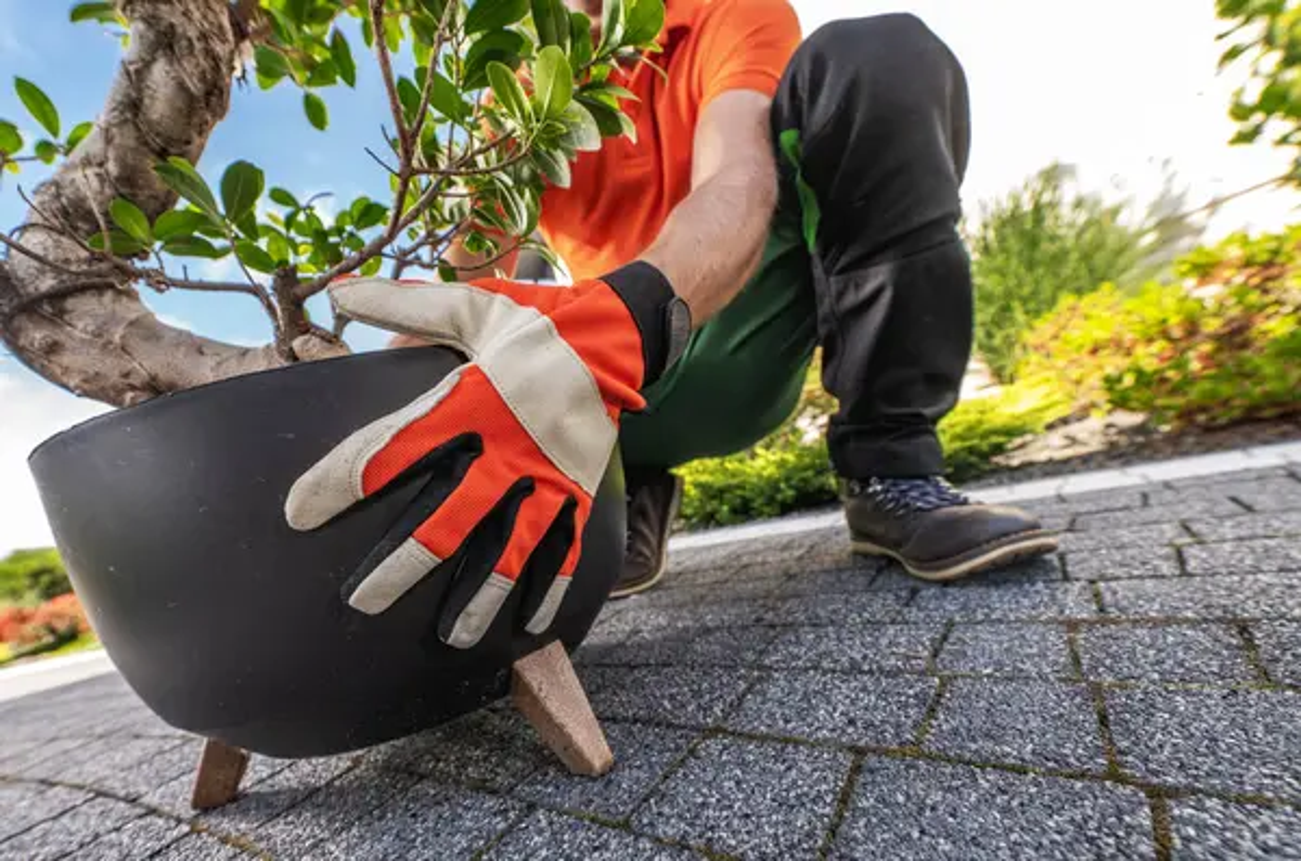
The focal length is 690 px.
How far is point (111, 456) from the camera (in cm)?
39.7
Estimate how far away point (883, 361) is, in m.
0.80
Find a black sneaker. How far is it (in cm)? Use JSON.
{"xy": [939, 528], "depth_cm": 71.7}
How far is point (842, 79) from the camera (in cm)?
74.9
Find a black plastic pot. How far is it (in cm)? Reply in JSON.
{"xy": [265, 577], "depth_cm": 38.4}
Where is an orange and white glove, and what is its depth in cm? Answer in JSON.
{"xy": [497, 437], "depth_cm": 42.0}
